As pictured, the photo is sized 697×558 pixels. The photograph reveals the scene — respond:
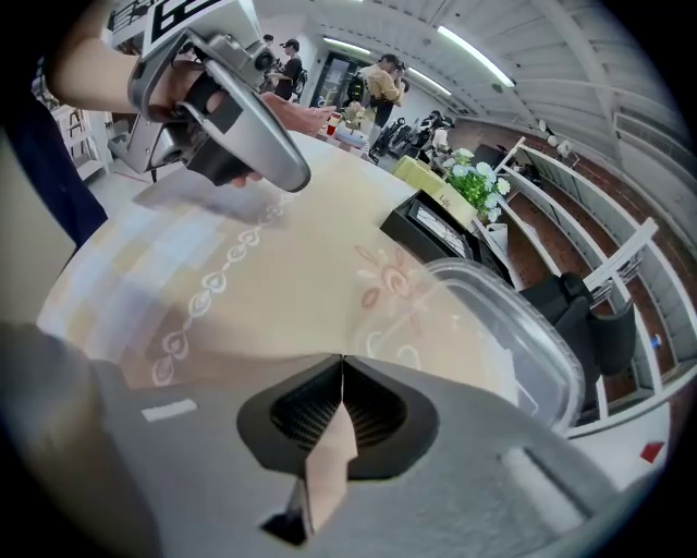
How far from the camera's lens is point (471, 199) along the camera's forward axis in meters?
0.31

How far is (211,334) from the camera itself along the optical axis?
8.7cm

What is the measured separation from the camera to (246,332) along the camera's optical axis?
97 mm

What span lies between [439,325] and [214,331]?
0.691ft

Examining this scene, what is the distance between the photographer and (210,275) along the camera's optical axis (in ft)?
0.35

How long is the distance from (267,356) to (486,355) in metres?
0.27

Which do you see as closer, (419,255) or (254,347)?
(254,347)

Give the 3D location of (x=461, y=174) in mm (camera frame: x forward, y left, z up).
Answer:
(294, -265, 228)

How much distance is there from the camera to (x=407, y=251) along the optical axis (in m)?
0.22

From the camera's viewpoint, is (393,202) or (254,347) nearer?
(254,347)

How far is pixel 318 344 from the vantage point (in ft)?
0.37

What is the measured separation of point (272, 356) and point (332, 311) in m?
0.06

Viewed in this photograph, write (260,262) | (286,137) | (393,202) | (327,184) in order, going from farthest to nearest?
(393,202) → (327,184) → (260,262) → (286,137)

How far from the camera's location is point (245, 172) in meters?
0.11

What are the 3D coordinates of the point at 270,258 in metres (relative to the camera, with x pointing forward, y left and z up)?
(0.135, 0.064, 0.014)

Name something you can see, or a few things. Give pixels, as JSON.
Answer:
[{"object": "clear plastic container", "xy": [512, 337]}]

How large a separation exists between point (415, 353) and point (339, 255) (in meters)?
0.12

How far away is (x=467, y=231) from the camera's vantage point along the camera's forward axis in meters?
0.33
